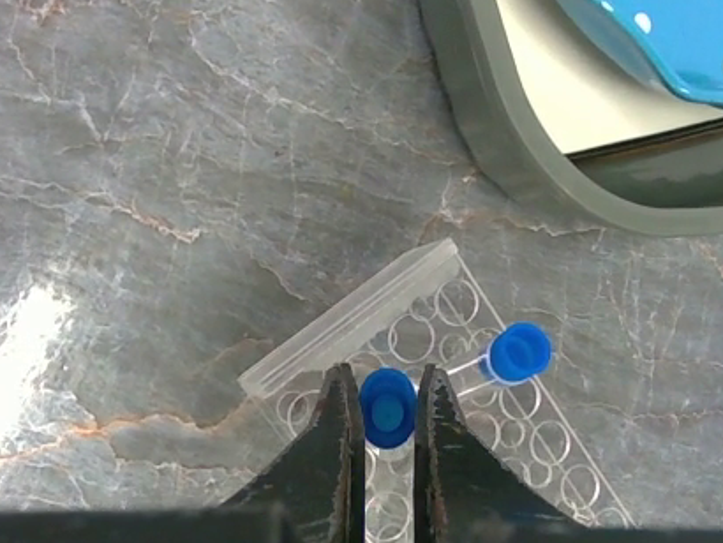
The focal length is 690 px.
Q1. Which is farther away in this picture, the spot at pixel 506,2 or the spot at pixel 556,228? Reply in plain English.
A1. The spot at pixel 556,228.

Q2. Which is farther away in this picture, the spot at pixel 207,122 or the spot at pixel 406,406? Reply in plain English.
A2. The spot at pixel 207,122.

Q3. Where along the depth axis is the spot at pixel 97,432, counting from the camera? Reply in plain English.
A3. Somewhere near 21.1 centimeters.

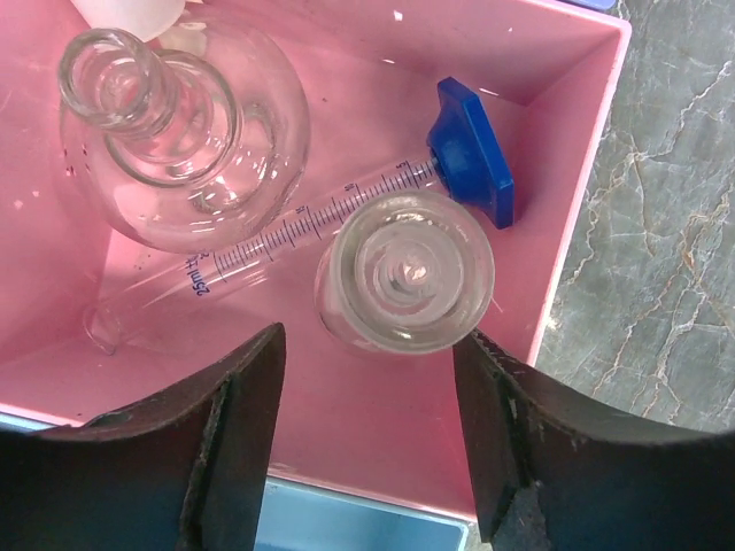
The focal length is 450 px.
Q4. Which is farther away in this picture, the spot at pixel 33,178 or the spot at pixel 389,301? Reply in plain English.
A4. The spot at pixel 33,178.

Q5. Which is farther away in this picture, the spot at pixel 75,245 or the spot at pixel 435,26? Reply in plain English.
A5. The spot at pixel 75,245.

Q6. Where along the depth axis is the spot at pixel 532,82, counting from the camera? Reply in plain English.
A6. Somewhere near 16.2 centimeters.

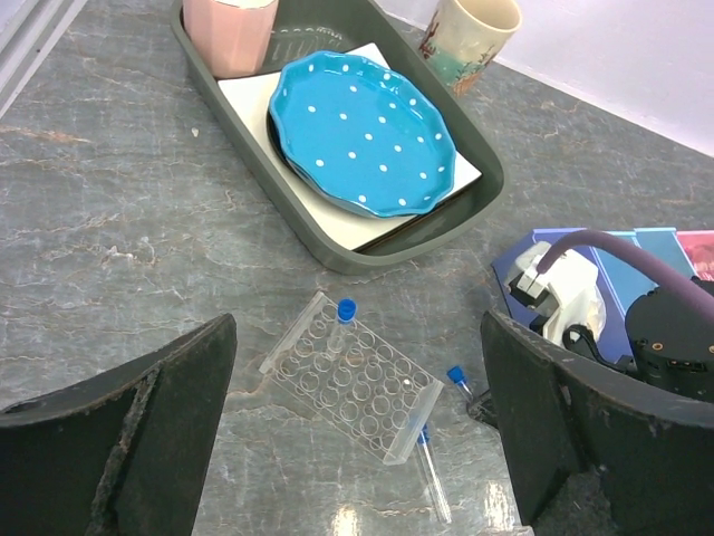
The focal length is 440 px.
Q7. Which is farther away in this picture, the spot at pixel 258,37 or the spot at pixel 341,32? Reply in plain English.
A7. The spot at pixel 341,32.

Q8. Which is farther away in this picture, the spot at pixel 272,370 or the spot at pixel 681,249? Reply in plain English.
A8. The spot at pixel 681,249.

Q9. Where along the depth axis is the spot at pixel 205,91, counting from the camera? Reply in plain English.
A9. Somewhere near 41.3 centimeters.

